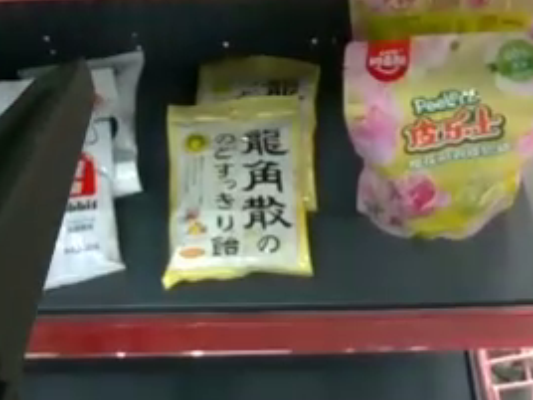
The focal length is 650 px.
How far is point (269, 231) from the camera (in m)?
0.583
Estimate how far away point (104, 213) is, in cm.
59.1
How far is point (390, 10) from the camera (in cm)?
55.2
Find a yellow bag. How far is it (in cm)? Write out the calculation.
Location: (237, 154)
Endpoints: (170, 195), (299, 186)
Span in pixels = sqrt((299 - 170)**2 + (195 - 186)**2) = 129 px
Physical span ~ 12.1 cm
Depth = focal length * physical span / span in pixels = 650 * 12.1 / 129 = 61.0 cm
